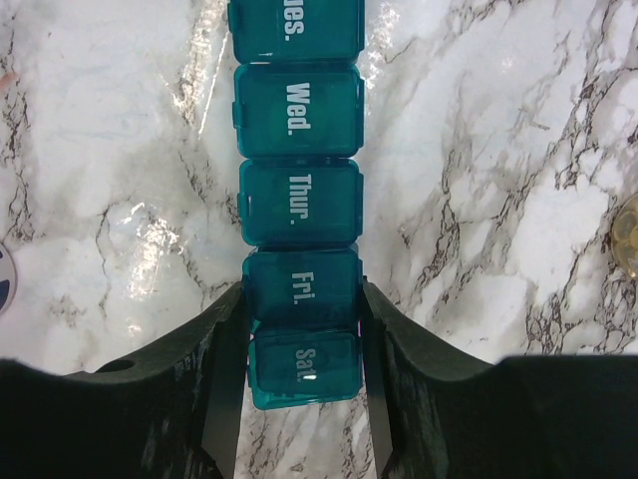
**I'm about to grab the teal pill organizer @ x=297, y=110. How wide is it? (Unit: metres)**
0.028 metres

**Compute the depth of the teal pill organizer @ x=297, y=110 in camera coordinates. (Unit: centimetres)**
12.1 centimetres

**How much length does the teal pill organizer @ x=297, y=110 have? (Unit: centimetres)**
4.1 centimetres

